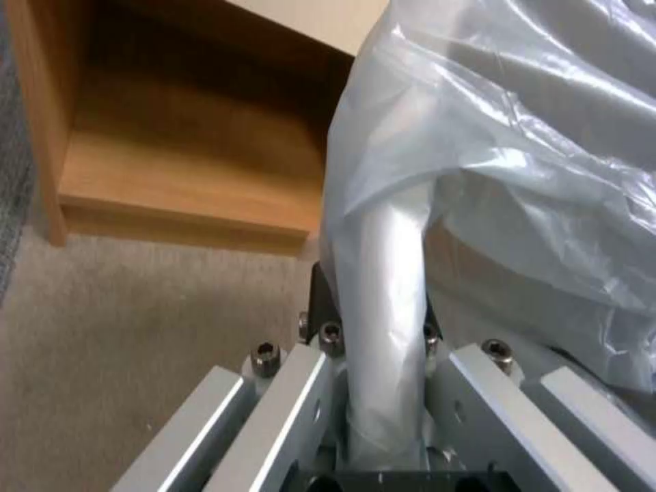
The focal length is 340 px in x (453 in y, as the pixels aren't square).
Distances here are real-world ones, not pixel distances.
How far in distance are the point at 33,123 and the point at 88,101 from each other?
13.5 cm

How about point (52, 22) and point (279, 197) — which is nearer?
point (52, 22)

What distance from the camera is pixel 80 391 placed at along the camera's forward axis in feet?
1.124

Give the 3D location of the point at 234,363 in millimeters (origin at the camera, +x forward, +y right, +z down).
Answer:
(428, -122, 114)

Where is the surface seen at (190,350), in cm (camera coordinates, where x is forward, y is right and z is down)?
(41.1, -17.1, 9.7)

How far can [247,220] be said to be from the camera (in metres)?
0.448

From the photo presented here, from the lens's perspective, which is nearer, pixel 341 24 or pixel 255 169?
pixel 341 24

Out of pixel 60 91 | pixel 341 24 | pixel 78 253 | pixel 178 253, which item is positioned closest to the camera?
pixel 341 24

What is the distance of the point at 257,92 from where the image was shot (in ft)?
1.909

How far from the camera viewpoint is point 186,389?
38.9 centimetres

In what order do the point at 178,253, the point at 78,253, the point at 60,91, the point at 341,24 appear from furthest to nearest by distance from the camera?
the point at 178,253 → the point at 78,253 → the point at 60,91 → the point at 341,24

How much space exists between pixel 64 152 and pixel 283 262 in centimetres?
29.3

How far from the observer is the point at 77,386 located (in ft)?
1.126

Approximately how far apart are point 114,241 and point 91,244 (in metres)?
0.024

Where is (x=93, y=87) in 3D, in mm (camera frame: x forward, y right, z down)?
(429, -308, -156)

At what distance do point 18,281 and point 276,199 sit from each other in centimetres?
30.5

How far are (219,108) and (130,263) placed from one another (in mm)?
220

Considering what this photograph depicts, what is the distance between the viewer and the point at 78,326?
1.203 feet

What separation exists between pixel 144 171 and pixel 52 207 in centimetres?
9.6

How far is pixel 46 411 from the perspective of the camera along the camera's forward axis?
324 mm

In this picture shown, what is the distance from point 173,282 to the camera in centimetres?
43.7

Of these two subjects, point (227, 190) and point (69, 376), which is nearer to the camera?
point (69, 376)

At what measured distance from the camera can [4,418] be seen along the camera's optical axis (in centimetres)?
31.0
